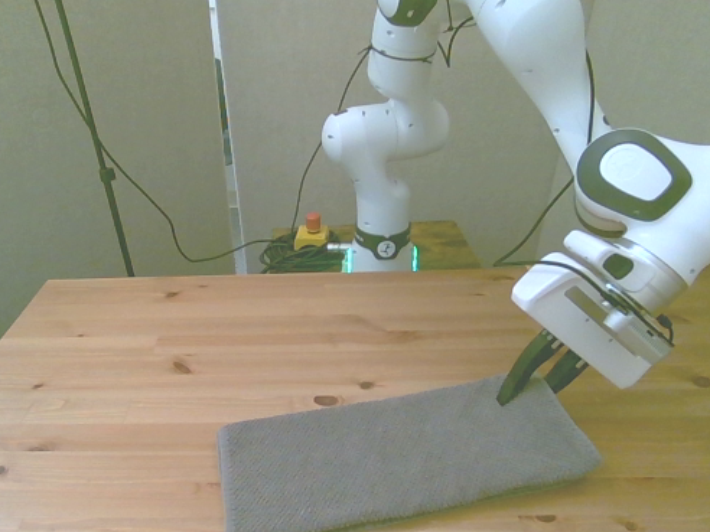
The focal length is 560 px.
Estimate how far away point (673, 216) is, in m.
0.57
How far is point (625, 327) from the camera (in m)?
0.62
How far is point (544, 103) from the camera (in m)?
0.72
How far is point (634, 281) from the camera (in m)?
0.57
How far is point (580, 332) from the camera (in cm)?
61.4
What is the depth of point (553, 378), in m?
0.65
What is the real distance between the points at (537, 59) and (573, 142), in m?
0.12
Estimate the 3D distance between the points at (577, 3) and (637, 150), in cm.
19.8
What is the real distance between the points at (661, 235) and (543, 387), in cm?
20.4
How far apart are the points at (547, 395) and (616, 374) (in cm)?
8.1
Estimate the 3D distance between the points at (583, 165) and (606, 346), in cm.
20.3
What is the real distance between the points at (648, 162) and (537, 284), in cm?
16.3
